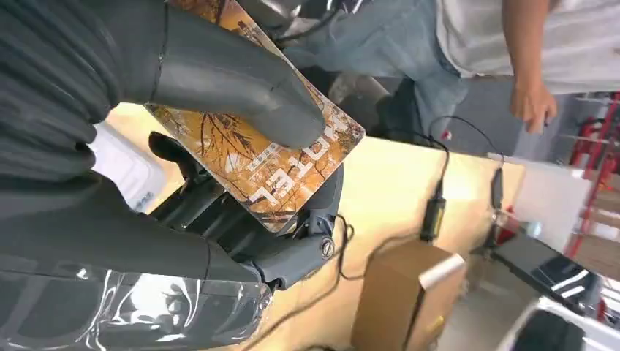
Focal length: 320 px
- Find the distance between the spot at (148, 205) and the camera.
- Roughly 30.6 centimeters.
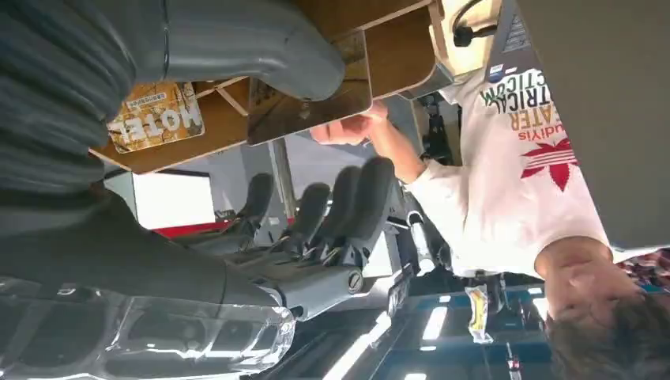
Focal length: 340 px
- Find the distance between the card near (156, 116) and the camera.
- Roughly 18.7 centimeters.
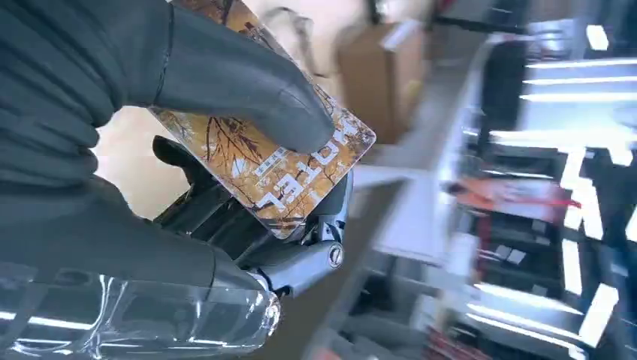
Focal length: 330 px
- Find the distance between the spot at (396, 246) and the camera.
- Roughly 61.5 centimeters.
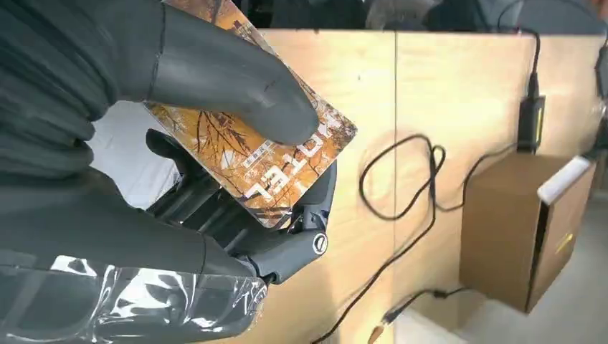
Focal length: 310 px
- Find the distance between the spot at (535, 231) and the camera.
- Roughly 45.2 centimeters.
